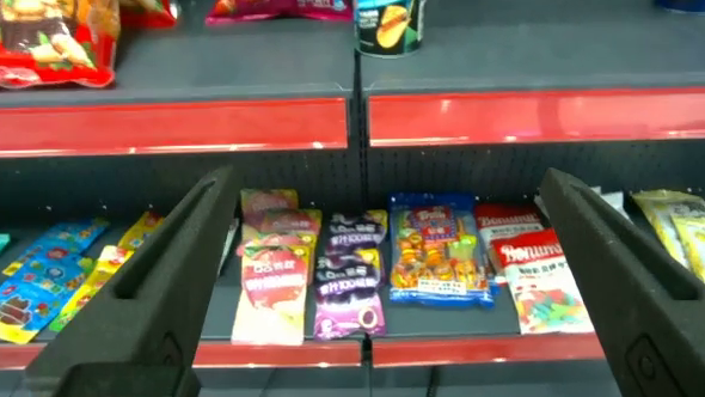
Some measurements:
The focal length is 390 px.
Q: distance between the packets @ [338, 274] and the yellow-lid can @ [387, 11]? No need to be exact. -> 44cm
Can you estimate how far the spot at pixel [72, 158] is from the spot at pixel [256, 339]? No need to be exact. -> 53cm
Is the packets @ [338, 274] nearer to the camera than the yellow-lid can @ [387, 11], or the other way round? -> the yellow-lid can
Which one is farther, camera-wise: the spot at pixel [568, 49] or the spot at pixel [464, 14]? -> the spot at pixel [464, 14]
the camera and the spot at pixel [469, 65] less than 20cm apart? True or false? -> false
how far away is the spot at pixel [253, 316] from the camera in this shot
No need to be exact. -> 62cm
